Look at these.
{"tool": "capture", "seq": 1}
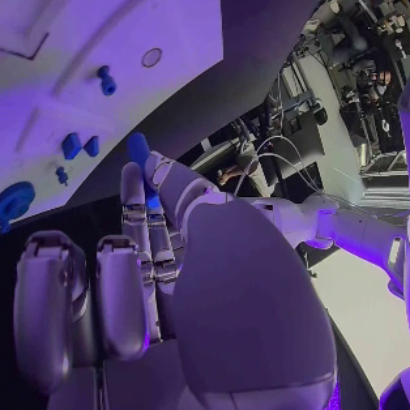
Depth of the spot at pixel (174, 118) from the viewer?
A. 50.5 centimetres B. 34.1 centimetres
B
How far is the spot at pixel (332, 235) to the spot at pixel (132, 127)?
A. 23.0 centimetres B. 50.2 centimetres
B
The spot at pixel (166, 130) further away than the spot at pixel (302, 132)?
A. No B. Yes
A
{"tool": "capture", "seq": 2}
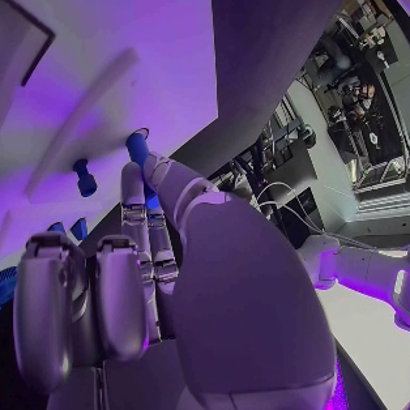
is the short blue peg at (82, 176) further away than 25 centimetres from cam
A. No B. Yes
A
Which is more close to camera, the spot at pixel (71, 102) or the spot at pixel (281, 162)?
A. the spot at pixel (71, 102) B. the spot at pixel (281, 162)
A
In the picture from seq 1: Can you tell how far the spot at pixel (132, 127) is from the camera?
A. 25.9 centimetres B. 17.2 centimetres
A
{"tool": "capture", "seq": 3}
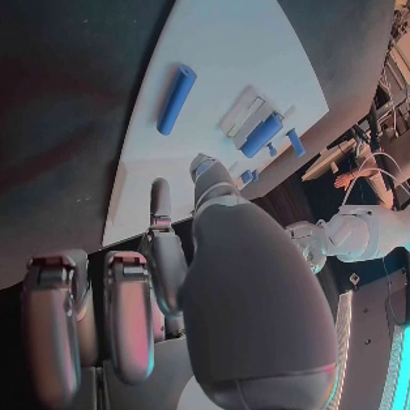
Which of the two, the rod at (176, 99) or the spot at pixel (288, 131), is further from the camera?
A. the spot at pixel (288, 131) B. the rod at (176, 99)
A
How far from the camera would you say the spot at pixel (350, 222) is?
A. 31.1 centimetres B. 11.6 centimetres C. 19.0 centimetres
A
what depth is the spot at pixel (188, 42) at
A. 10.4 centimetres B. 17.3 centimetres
A
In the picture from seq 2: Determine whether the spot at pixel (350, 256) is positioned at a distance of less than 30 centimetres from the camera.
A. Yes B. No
B
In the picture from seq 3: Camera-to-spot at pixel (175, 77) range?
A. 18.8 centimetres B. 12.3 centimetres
B
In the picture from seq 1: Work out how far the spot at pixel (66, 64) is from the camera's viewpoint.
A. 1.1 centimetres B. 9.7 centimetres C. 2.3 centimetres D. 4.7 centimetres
B
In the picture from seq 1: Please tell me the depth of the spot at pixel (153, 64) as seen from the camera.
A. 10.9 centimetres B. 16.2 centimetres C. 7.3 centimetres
B
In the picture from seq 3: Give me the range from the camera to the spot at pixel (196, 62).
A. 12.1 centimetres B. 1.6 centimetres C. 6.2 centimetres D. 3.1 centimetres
A
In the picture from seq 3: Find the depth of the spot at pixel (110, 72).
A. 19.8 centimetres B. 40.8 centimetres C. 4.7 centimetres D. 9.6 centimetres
D
